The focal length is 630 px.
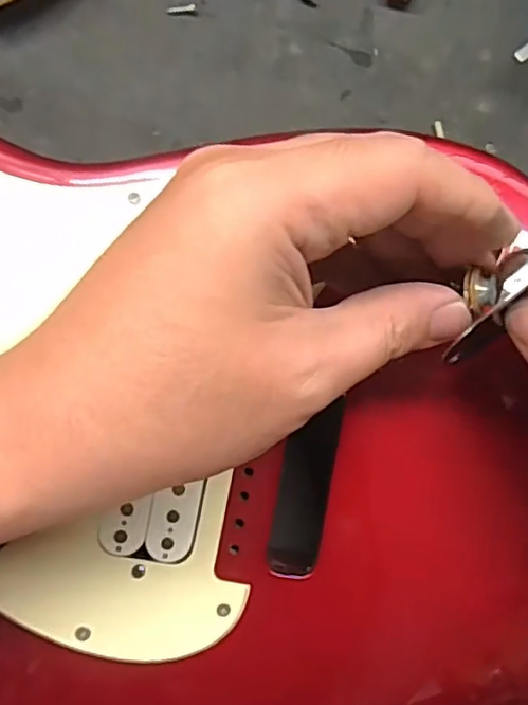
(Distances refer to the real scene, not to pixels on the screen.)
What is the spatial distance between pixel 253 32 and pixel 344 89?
0.05 metres

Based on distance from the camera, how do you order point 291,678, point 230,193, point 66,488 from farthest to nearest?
point 291,678 > point 66,488 > point 230,193

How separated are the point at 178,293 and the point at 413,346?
0.269 feet

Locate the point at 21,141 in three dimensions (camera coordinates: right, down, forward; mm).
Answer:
(-113, -100, 314)

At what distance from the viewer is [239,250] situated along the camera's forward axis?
15.5 centimetres

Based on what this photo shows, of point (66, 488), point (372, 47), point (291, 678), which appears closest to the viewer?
point (66, 488)

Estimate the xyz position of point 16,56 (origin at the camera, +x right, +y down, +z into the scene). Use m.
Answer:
(-0.116, -0.141, 0.317)

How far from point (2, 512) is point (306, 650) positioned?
143 millimetres

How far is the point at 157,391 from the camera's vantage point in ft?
0.54

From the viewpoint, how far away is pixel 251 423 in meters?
0.17

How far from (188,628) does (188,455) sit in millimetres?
109

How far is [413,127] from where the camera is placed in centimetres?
31.7

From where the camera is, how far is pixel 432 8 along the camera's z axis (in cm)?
32.4

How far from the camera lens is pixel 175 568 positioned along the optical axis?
9.89 inches

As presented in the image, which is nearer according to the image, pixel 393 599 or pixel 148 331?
pixel 148 331

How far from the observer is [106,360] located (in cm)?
16.6

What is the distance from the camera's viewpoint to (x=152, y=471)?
0.587ft

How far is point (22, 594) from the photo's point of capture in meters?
0.25

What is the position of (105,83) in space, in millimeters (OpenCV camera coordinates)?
(-76, -131, 318)

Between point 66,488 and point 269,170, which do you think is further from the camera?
point 66,488

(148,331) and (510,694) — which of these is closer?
(148,331)

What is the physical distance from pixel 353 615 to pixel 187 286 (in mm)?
172

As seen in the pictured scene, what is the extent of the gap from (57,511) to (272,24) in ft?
0.85
